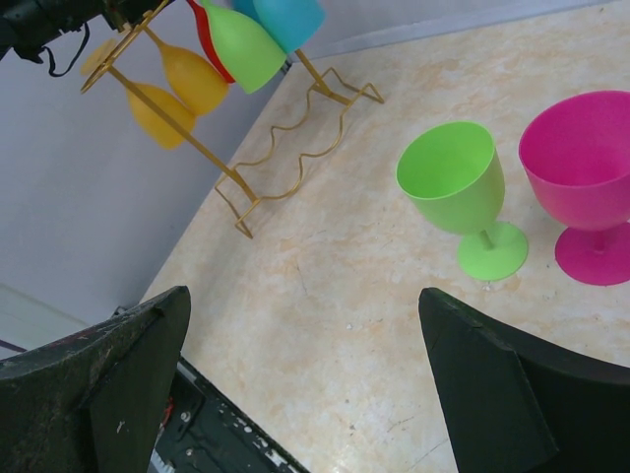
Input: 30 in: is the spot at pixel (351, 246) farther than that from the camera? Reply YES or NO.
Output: NO
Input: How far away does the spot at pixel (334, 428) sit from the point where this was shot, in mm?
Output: 433 mm
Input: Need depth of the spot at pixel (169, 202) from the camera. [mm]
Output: 881 mm
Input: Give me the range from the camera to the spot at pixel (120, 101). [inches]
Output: 30.4 in
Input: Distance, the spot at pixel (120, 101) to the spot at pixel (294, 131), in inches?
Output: 14.1 in
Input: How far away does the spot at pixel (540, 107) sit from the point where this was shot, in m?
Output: 0.489 m
